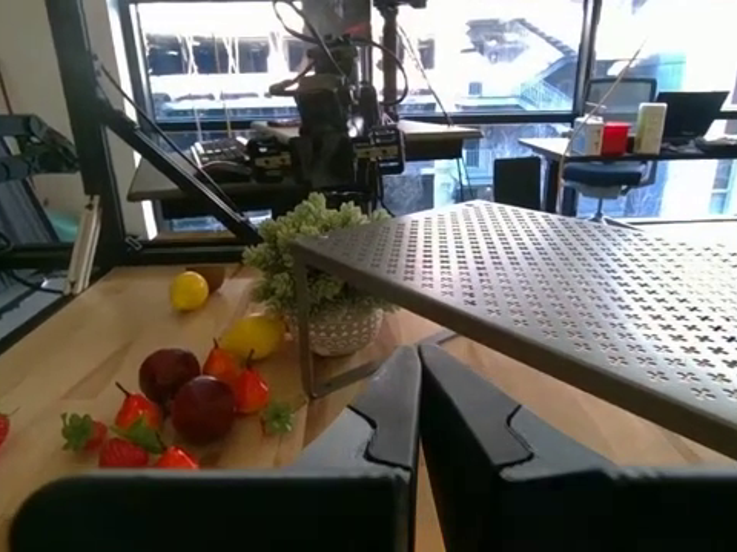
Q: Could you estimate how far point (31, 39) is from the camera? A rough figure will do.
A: 296 cm.
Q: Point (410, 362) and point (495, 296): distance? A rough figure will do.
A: 19 cm.
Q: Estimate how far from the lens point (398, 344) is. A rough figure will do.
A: 50 cm.
